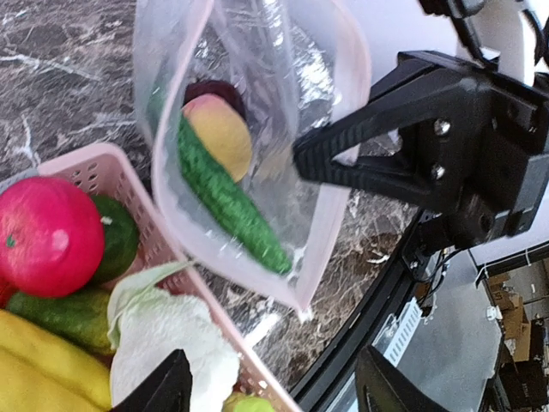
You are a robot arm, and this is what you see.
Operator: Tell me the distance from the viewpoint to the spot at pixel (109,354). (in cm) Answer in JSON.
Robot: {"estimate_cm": 16.9}
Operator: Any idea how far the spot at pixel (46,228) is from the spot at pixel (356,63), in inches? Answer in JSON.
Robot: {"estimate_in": 6.5}
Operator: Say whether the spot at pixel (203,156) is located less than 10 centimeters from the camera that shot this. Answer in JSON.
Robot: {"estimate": false}
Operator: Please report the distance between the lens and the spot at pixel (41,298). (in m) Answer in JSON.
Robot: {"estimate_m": 0.149}
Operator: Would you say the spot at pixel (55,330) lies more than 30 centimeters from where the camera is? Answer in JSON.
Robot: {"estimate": false}
